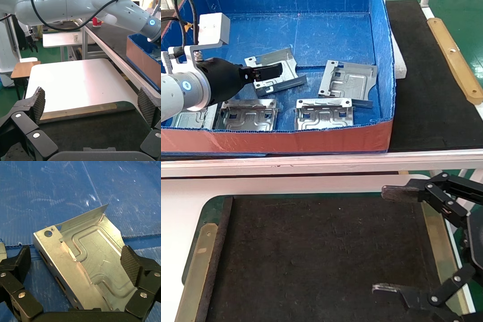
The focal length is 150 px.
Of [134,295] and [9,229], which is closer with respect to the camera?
[134,295]

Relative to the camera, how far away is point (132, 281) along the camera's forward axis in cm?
13.8

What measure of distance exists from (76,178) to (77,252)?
14.3 centimetres

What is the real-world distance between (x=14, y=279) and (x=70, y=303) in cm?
6.4

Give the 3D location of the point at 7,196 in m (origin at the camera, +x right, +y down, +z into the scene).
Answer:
(-0.098, -0.061, 0.189)

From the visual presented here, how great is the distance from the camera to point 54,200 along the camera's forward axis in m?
0.208

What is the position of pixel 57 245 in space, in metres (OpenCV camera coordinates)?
(-0.023, 0.003, 0.140)

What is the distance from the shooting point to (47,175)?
0.234 metres

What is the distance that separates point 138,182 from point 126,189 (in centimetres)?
4.3

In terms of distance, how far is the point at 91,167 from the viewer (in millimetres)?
280

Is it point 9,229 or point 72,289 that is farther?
point 9,229

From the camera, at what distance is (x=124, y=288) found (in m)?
0.159

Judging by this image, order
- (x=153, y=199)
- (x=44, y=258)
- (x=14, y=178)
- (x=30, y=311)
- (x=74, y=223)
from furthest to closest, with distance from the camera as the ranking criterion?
1. (x=153, y=199)
2. (x=14, y=178)
3. (x=74, y=223)
4. (x=44, y=258)
5. (x=30, y=311)

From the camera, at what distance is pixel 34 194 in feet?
0.669

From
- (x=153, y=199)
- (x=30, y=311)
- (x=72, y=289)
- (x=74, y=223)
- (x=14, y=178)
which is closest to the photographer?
(x=30, y=311)

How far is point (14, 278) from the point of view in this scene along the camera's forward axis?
0.097m

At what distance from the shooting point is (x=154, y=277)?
106 millimetres

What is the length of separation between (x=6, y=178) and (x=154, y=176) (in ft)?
0.955

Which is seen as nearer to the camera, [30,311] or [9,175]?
[30,311]

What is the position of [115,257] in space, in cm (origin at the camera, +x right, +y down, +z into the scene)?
(4.2, 1.9, 17.9)

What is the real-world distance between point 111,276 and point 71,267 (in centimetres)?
5.5

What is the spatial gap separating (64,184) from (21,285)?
0.187m

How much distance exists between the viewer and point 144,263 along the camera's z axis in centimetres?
12.7
